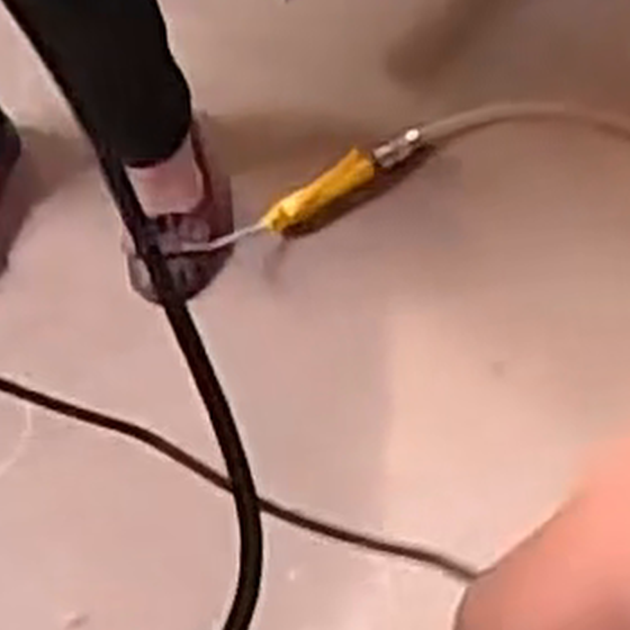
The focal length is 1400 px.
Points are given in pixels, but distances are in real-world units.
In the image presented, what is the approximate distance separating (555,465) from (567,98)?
45.6cm

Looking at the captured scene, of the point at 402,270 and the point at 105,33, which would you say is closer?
the point at 105,33

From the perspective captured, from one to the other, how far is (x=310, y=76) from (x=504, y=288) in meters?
0.471

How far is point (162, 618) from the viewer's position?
1297mm

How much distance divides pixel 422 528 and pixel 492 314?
26.3 centimetres

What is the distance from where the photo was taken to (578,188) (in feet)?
4.969

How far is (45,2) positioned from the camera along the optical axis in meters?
1.255

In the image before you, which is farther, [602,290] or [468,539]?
[602,290]

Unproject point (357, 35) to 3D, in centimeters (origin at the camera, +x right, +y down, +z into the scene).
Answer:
(5.4, -34.7, 176.0)

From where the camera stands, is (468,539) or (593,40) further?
(593,40)

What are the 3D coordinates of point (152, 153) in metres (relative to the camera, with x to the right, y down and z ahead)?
(-0.163, -0.163, 1.469)

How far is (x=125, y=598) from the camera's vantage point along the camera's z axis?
1.312m

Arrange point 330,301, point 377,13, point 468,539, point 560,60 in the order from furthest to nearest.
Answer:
point 377,13
point 560,60
point 330,301
point 468,539

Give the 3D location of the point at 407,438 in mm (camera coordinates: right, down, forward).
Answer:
(89, 119, 1342)

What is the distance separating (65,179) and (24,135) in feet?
0.208

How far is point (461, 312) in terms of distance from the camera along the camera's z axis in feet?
4.699

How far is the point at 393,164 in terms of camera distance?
4.913 feet

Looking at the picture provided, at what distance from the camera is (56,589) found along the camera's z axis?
1.327 m

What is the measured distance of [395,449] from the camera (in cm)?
133.5

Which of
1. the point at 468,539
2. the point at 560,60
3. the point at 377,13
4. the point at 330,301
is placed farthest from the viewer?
the point at 377,13

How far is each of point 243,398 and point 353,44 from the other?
599mm

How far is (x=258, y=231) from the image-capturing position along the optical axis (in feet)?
4.779

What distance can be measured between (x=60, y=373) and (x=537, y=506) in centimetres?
53.5
